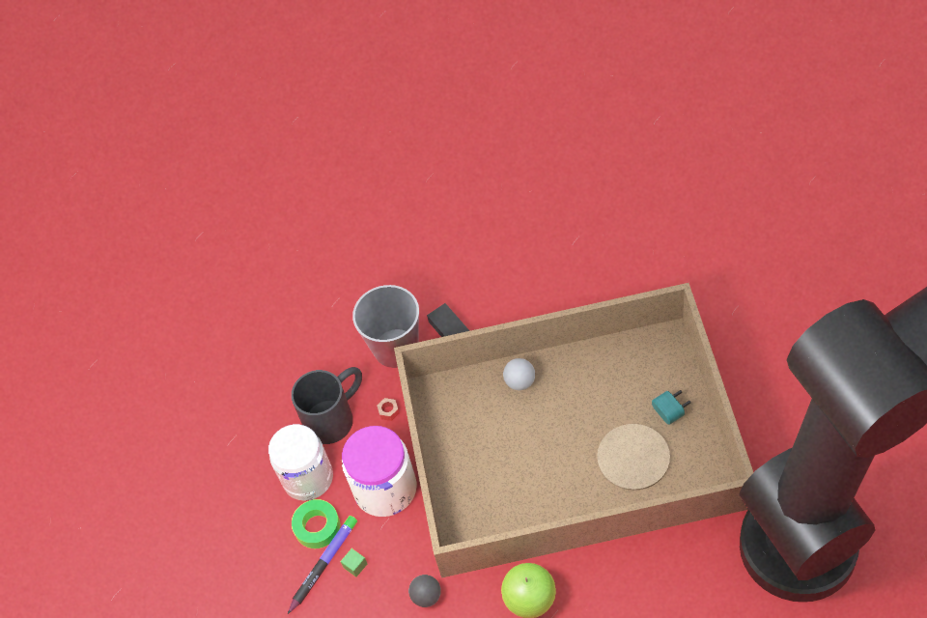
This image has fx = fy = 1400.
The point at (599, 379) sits 1.88 m from the camera.
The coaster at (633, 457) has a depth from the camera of 1.80 m.
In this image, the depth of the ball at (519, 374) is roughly 1.85 m.
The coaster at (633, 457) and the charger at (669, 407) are 0.08 m apart.
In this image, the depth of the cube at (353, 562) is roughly 1.75 m.
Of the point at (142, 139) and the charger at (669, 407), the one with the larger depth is the point at (142, 139).
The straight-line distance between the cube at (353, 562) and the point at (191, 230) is 0.61 m.
